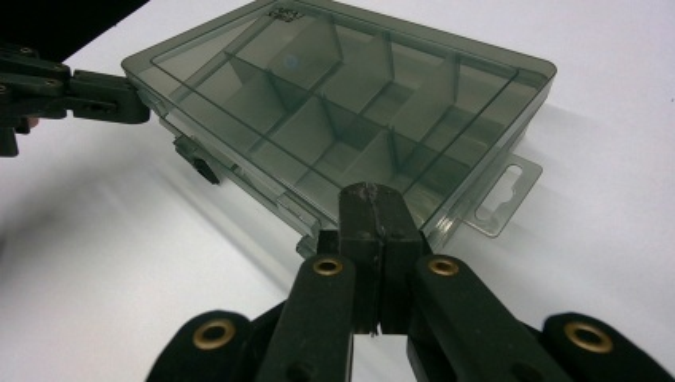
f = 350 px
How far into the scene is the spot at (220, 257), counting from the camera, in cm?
Estimated at 21 cm.
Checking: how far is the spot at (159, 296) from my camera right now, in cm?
Approximately 20 cm.
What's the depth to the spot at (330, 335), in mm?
The spot at (330, 335) sits about 54 mm away.
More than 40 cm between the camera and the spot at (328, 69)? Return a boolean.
false
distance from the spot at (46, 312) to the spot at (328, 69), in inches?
approx 10 in
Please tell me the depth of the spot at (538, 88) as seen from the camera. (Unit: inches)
About 7 in from the camera.
